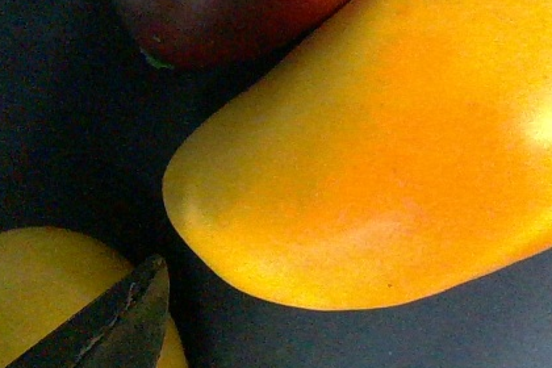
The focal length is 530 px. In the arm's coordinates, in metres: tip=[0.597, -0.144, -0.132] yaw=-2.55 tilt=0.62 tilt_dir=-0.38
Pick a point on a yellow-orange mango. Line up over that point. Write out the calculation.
Yellow-orange mango: pixel (458, 116)
Going straight down, the gripper lands at: (380, 278)
Offset right in the picture: about 0.014 m
Offset up in the picture: about 0.030 m
Picture right, in the arm's axes = (cos(yaw), sin(yaw)) = (cos(-2.55), sin(-2.55)) = (-0.830, -0.558)
Picture up, in the arm's axes = (-sin(yaw), cos(yaw)) = (0.558, -0.830)
Move = offset right * picture right + offset up * picture up = 0.014 * (-0.830, -0.558) + 0.030 * (0.558, -0.830) = (0.005, -0.033) m
Goal = tip + move = (0.597, -0.144) + (0.005, -0.033) = (0.602, -0.177) m
Length of the move = sqrt(0.005^2 + (-0.033)^2) = 0.033 m
Lined up to begin with (within 0.02 m)? 0.033 >= 0.02, so no
